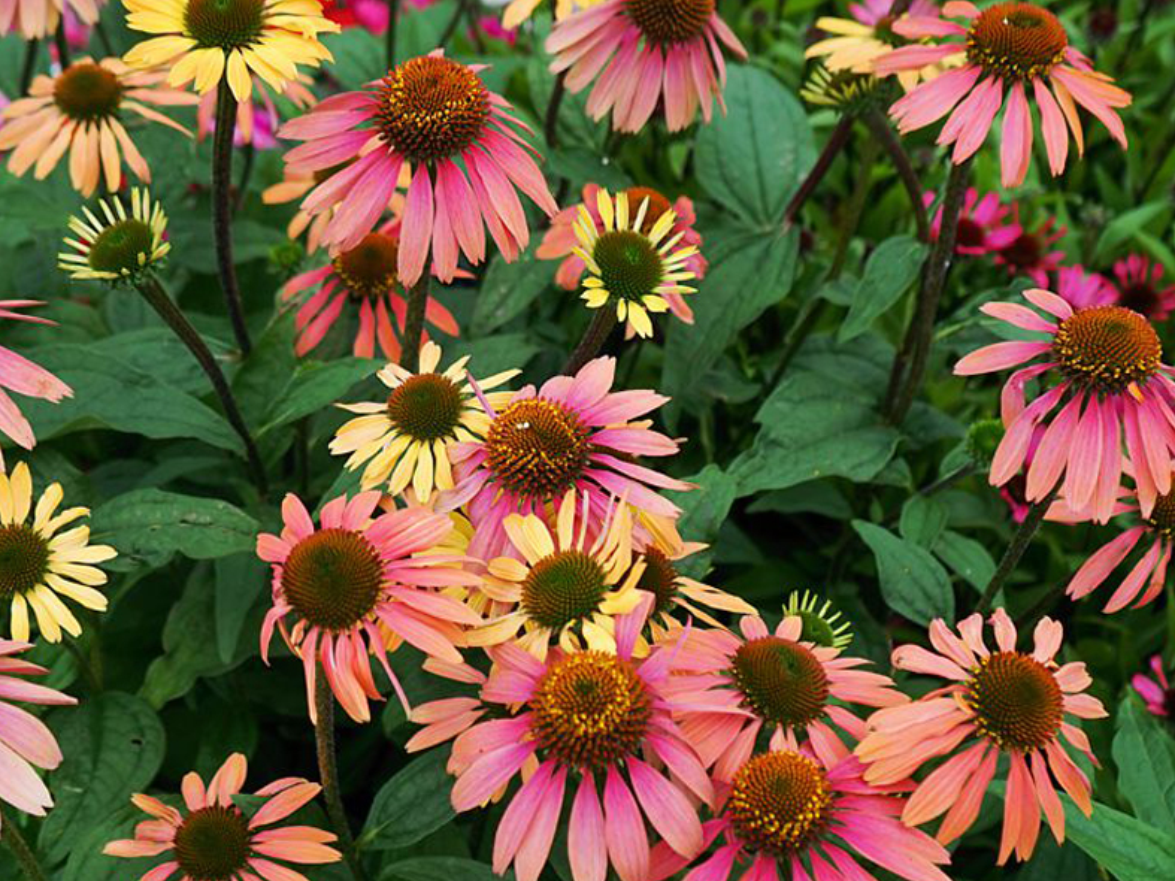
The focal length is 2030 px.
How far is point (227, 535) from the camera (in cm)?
65.8
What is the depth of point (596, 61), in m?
0.729
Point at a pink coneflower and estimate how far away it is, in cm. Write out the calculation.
Location: (575, 753)
Endpoints: (429, 702), (700, 830)
Size in the image = √((700 - 429)² + (830 - 702)²) = 300 px
Actual size ≈ 7.8 cm
Distance from the camera = focal length · actual size / size in the image = 2030 · 7.8 / 300 = 52.8 cm
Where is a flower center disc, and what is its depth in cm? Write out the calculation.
Location: (588, 710)
Endpoints: (566, 765), (612, 656)
Size in the image = √((612 - 566)² + (765 - 656)²) = 118 px
Actual size ≈ 3.1 cm
Distance from the camera = focal length · actual size / size in the image = 2030 · 3.1 / 118 = 53.3 cm
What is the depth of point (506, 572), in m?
0.558
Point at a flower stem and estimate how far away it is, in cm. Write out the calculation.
Location: (224, 212)
Endpoints: (221, 78), (245, 356)
Size in the image = √((245 - 221)² + (356 - 78)²) = 279 px
Actual size ≈ 9.4 cm
Distance from the camera = focal length · actual size / size in the image = 2030 · 9.4 / 279 = 68.4 cm
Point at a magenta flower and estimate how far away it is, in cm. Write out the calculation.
Location: (436, 160)
Endpoints: (281, 130), (556, 202)
Size in the image = √((556 - 281)² + (202 - 130)²) = 284 px
Actual size ≈ 9.0 cm
Distance from the camera = focal length · actual size / size in the image = 2030 · 9.0 / 284 = 64.3 cm
